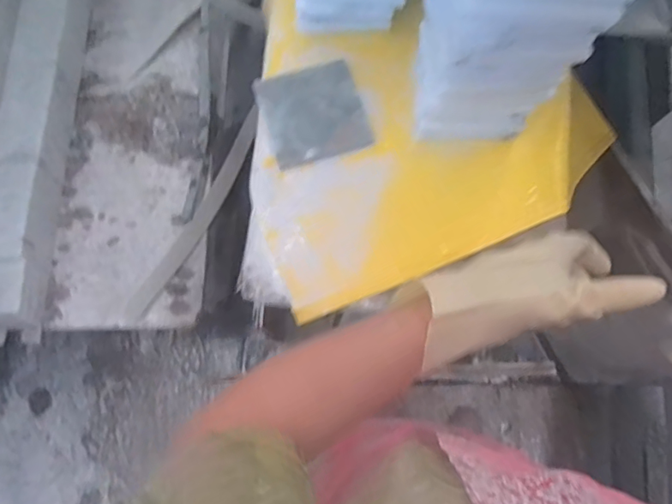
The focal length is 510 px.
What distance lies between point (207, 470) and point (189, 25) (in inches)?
46.22

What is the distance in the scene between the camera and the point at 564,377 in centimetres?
119.4

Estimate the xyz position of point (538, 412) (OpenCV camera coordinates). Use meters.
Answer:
(0.472, 0.374, 1.185)

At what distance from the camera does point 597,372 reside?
3.334ft

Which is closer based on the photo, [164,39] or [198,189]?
[198,189]

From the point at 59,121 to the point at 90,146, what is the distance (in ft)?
0.251

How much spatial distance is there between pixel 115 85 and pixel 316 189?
88.9 centimetres

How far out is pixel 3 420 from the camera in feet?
4.074

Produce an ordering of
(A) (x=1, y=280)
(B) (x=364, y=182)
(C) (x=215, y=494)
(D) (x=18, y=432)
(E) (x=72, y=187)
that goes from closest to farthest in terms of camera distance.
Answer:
(C) (x=215, y=494) < (B) (x=364, y=182) < (A) (x=1, y=280) < (E) (x=72, y=187) < (D) (x=18, y=432)

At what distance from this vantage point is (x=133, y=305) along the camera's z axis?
1.028 meters

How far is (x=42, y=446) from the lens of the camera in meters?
1.219

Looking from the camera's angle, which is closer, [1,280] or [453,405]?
[1,280]

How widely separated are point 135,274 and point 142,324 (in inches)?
4.34

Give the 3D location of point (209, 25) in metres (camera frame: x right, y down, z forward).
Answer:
(-0.285, -0.512, 1.154)

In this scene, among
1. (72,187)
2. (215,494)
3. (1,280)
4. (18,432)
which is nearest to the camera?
(215,494)

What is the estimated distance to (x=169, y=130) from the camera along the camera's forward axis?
44.23 inches

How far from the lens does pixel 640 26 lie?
0.636 meters

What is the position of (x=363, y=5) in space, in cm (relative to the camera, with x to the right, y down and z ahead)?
(2.8, -25.0, 51.7)

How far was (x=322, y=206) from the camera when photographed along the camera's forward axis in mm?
506

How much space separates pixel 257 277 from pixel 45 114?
2.664 feet

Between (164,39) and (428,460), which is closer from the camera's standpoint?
(428,460)

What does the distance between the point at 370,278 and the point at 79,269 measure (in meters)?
0.792

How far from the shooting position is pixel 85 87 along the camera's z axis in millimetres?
1172
